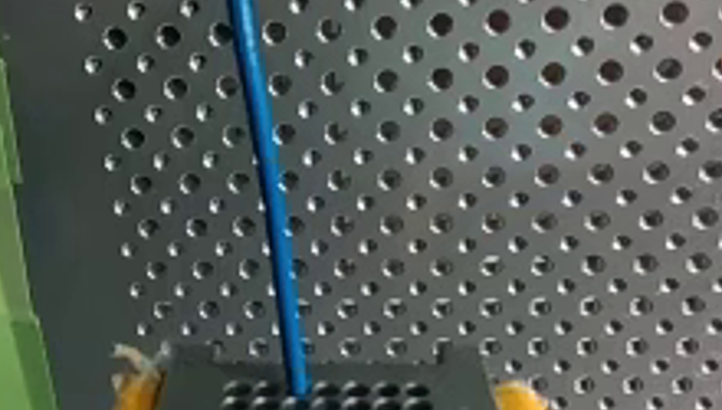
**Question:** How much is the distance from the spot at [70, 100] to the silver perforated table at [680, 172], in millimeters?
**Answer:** Straight line: 228 millimeters.

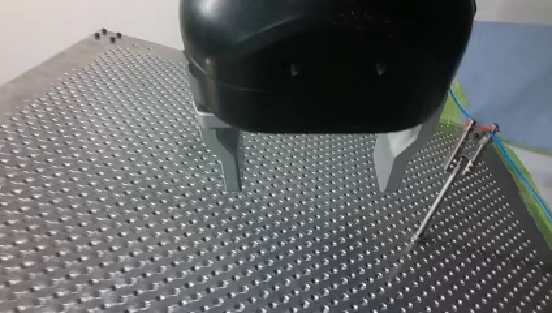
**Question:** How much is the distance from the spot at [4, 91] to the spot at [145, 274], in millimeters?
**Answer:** Straight line: 371 millimeters.

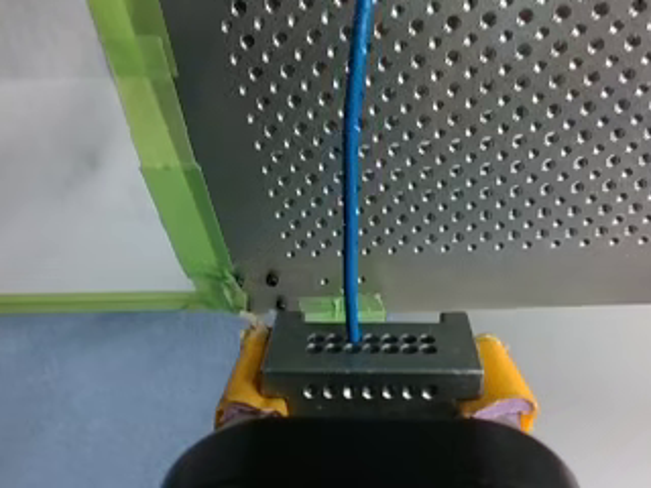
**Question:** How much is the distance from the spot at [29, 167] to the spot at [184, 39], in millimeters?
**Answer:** Straight line: 162 millimeters.

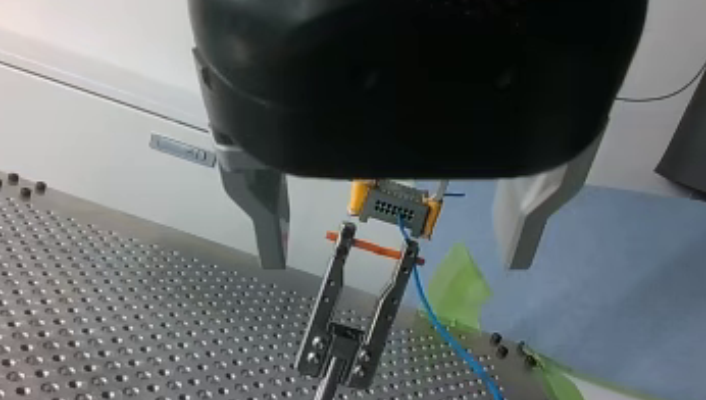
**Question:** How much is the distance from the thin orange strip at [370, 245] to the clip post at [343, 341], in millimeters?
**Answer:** Straight line: 40 millimeters.

